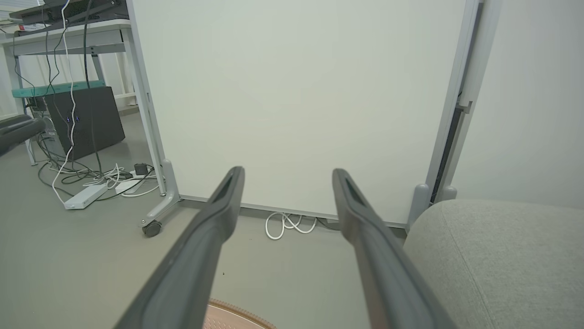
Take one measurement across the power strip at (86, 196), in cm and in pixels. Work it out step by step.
Actual span ≈ 21.2 cm
Endpoints: (68, 209), (106, 183)
Span in pixels = √((106 - 68)² + (209 - 183)²) = 46 px
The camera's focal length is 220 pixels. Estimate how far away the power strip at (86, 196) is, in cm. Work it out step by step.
Distance from the camera = focal length · actual span / span in pixels = 220 · 21.2 / 46 = 101.4 cm
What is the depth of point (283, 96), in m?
0.71
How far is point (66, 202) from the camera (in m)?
1.02
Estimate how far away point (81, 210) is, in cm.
102.3
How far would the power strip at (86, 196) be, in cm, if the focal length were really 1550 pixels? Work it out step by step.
Distance from the camera = focal length · actual span / span in pixels = 1550 · 21.2 / 46 = 714.3 cm
